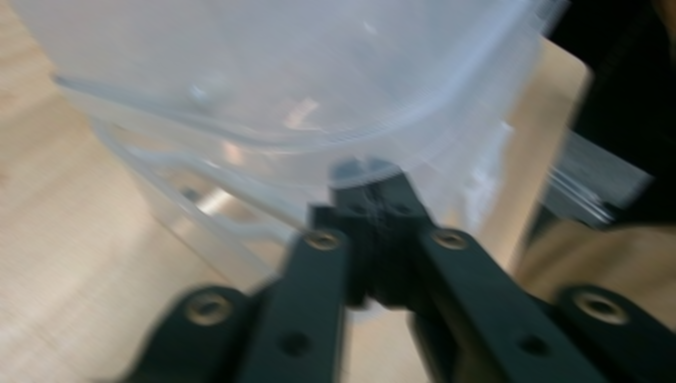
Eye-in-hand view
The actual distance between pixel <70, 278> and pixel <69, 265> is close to 0.4 inches.
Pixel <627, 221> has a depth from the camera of 16.7 inches.
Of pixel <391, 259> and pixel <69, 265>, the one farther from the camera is pixel <69, 265>.
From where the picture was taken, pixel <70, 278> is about 8.9 inches away.
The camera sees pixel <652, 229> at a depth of 13.3 inches.
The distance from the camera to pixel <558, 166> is 50.3 inches.
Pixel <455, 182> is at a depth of 8.5 inches.
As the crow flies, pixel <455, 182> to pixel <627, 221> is 13.9 inches.
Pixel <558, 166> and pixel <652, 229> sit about 42.4 inches from each other.
